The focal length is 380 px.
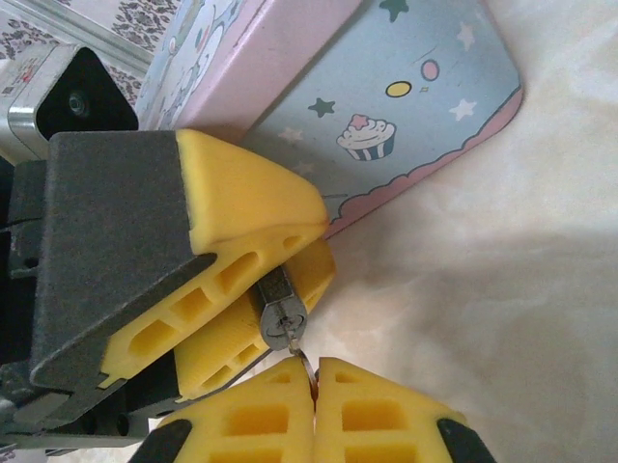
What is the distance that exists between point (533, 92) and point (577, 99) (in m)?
0.01

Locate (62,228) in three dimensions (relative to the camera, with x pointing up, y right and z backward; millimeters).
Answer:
(2, -51, -78)

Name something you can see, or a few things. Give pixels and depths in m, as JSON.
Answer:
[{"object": "padlock", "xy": [282, 311], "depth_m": 0.098}, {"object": "thin silvery key", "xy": [307, 363], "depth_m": 0.088}, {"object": "tin", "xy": [415, 105], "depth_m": 0.102}]

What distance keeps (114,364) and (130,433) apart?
5.0 centimetres

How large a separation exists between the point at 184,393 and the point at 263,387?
0.05 metres

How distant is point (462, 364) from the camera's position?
0.10 m

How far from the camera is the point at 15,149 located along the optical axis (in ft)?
0.41

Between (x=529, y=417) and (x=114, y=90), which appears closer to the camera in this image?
(x=529, y=417)

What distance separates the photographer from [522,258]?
0.314ft

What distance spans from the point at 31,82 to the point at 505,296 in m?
0.16

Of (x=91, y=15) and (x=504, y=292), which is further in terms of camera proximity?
(x=91, y=15)

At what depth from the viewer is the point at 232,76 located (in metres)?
0.09

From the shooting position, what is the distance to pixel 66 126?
129 mm

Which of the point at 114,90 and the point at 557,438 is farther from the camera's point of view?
the point at 114,90

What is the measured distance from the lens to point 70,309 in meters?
0.07

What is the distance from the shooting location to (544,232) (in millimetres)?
94

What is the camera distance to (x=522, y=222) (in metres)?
0.10

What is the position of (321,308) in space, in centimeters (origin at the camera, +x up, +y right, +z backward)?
(-2.9, 0.5, -15.3)
